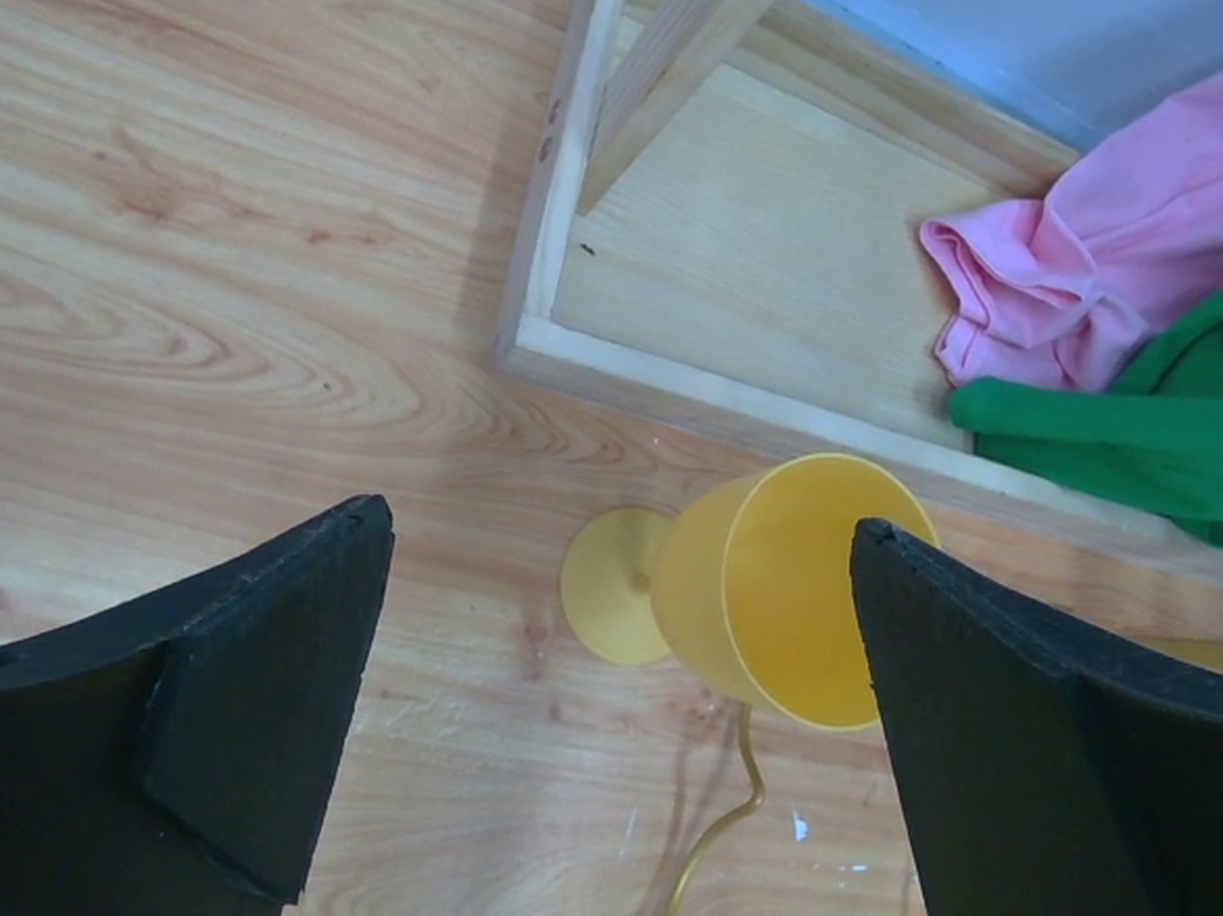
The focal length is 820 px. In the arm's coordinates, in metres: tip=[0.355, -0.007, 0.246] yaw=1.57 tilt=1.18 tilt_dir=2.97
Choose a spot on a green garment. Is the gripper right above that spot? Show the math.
Green garment: pixel (1176, 445)
Spot straight below the gripper: (420, 591)
Offset right in the picture ≈ 0.332 m
Offset up in the picture ≈ 0.077 m
Picture right, in the arm's axes = (cos(yaw), sin(yaw)) = (cos(1.57), sin(1.57)) = (0.001, 1.000)
Picture up, in the arm's axes = (-sin(yaw), cos(yaw)) = (-1.000, 0.001)
Move = offset right · picture right + offset up · picture up = 0.332 · (0.001, 1.000) + 0.077 · (-1.000, 0.001) = (-0.077, 0.332) m
New position = tip + move = (0.355, -0.007) + (-0.077, 0.332) = (0.278, 0.325) m
Length of the move = √((-0.077)² + 0.332²) = 0.341 m
Lined up (within 0.02 m)? 0.341 ≥ 0.02, so no
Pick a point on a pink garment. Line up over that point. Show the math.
Pink garment: pixel (1069, 278)
Spot straight below the gripper: (420, 591)
Offset right in the picture ≈ 0.348 m
Offset up in the picture ≈ 0.192 m
Picture right, in the arm's axes = (cos(yaw), sin(yaw)) = (cos(1.57), sin(1.57)) = (0.001, 1.000)
Picture up, in the arm's axes = (-sin(yaw), cos(yaw)) = (-1.000, 0.001)
Move = offset right · picture right + offset up · picture up = 0.348 · (0.001, 1.000) + 0.192 · (-1.000, 0.001) = (-0.192, 0.348) m
New position = tip + move = (0.355, -0.007) + (-0.192, 0.348) = (0.163, 0.341) m
Length of the move = √((-0.192)² + 0.348²) = 0.397 m
Lined up to begin with (within 0.02 m)? 0.397 ≥ 0.02, so no
